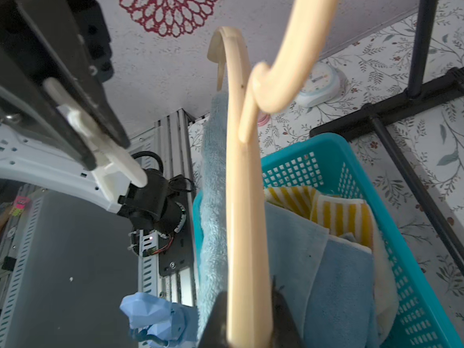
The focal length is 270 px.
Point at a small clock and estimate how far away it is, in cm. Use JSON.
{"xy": [320, 89], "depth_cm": 58.3}
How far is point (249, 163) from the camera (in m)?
0.099
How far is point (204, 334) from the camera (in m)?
0.074
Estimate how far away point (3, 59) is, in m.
0.123
